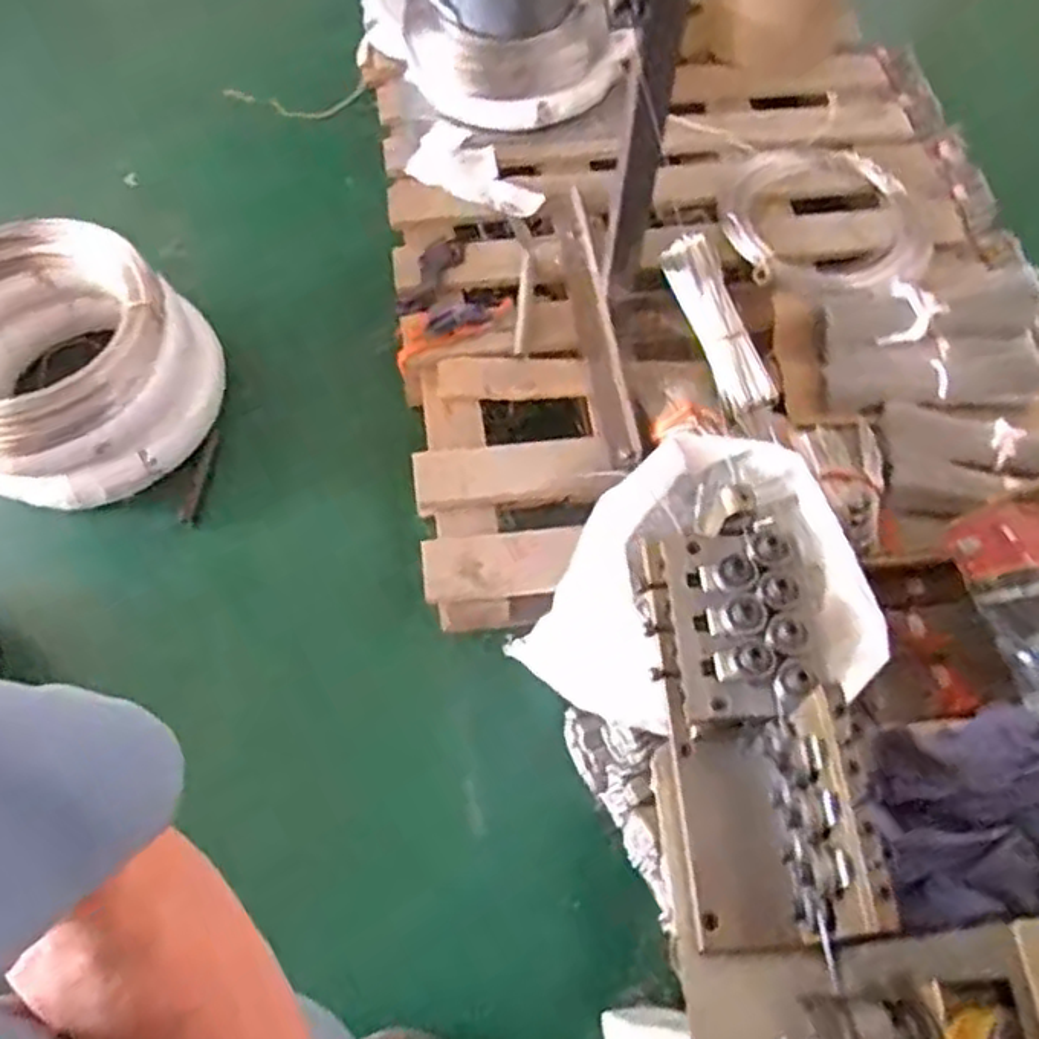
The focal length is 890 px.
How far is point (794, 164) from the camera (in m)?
1.611
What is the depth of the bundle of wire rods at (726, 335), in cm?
151.2
